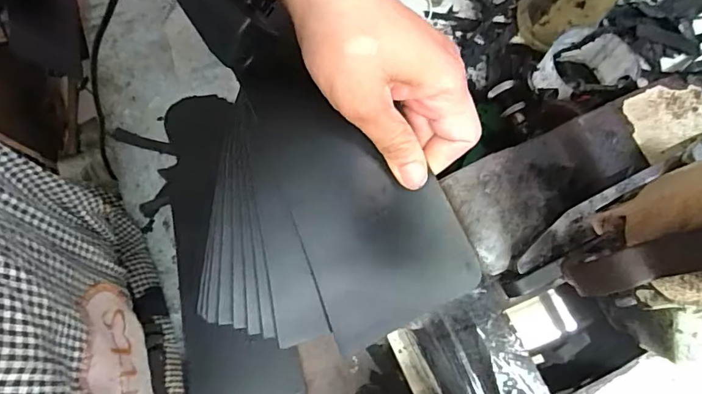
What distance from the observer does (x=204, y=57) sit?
41.7cm

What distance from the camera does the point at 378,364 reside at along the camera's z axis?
36.6 cm

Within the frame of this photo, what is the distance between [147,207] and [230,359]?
0.144 meters

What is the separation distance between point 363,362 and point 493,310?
156 millimetres

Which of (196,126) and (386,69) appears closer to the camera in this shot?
(386,69)

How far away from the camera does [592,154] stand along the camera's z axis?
265mm

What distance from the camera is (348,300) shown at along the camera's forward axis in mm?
231

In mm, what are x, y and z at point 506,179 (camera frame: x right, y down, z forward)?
(85, -10, 255)

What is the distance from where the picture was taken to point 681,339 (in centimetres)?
20.5

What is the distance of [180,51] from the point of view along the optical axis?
1.372 feet

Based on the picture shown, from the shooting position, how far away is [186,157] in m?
0.399

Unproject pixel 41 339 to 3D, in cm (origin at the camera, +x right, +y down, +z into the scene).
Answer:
(-12.0, 5.5, 17.9)

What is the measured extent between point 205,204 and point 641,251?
32.2 cm

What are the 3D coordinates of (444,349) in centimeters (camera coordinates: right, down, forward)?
(5.2, 8.5, 25.9)

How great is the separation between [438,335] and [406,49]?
15.4 centimetres

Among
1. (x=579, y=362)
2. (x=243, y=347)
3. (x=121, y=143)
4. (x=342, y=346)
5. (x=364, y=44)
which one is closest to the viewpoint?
(x=364, y=44)

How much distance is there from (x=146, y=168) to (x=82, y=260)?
0.163m

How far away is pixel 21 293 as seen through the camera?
0.583ft

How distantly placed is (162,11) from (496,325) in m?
0.390

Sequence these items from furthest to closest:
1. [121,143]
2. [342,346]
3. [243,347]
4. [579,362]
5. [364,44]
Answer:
[121,143]
[243,347]
[579,362]
[342,346]
[364,44]

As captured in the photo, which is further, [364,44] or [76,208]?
[76,208]

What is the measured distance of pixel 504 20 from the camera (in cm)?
43.6

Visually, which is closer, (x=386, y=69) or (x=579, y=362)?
(x=386, y=69)
